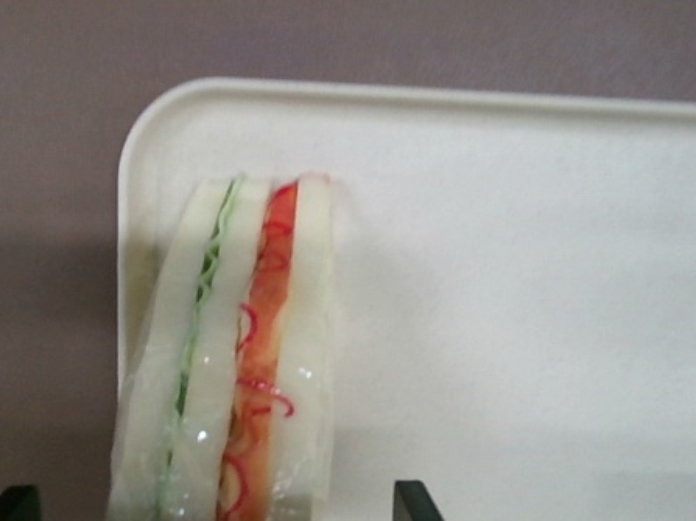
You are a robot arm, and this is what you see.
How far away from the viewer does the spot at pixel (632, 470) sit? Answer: 22.6 cm
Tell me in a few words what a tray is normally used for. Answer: Carrying or serving items
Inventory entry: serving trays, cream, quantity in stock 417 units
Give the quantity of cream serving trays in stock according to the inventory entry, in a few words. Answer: 417 units
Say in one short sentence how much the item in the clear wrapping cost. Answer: I can't tell its price from the photo.
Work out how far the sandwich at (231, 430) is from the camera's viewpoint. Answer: 15.2 cm
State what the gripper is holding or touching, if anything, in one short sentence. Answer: The gripper doesn't appear to be holding anything.
